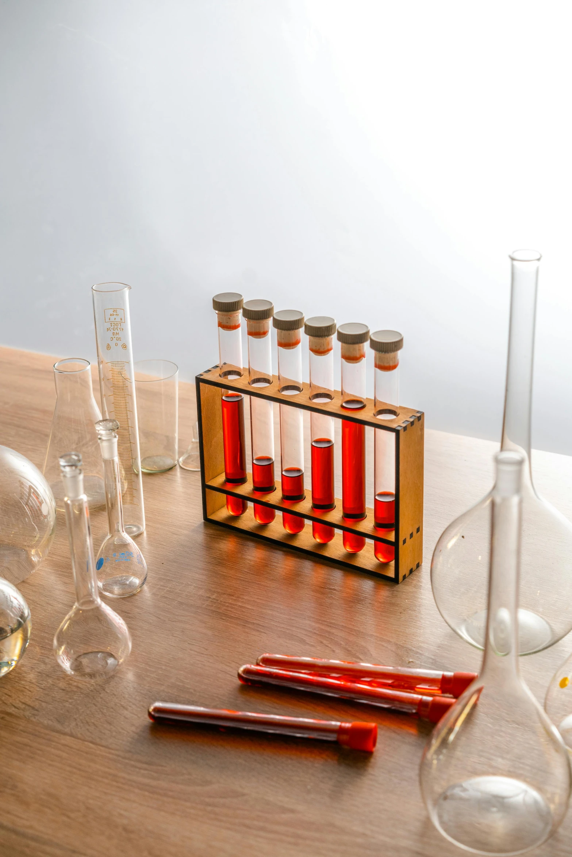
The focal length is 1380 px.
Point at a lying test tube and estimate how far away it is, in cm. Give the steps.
Position in the image: (270, 724)
Opposite edges: (150, 709), (376, 736)
Size in the image = sqrt((376 - 150)^2 + (736 - 709)^2) = 228 px
Physical size: about 13.4 cm
Depth = focal length * physical size / size in the image = 1380 * 13.4 / 228 = 81.1 cm
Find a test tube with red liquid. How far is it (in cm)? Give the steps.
Position in the image: (385, 438)
Opposite edges: (383, 561), (387, 330)
Size in the image = sqrt((387 - 383)^2 + (561 - 330)^2) = 231 px
Physical size: about 15.6 cm
Depth = focal length * physical size / size in the image = 1380 * 15.6 / 231 = 93.2 cm
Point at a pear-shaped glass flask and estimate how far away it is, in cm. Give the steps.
Position in the image: (88, 613)
Opposite edges: (69, 452), (95, 677)
Size in the image = sqrt((95 - 69)^2 + (677 - 452)^2) = 226 px
Physical size: about 14.0 cm
Depth = focal length * physical size / size in the image = 1380 * 14.0 / 226 = 85.5 cm
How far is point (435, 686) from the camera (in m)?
0.84
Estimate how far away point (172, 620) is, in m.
0.91
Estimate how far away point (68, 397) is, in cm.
100.3
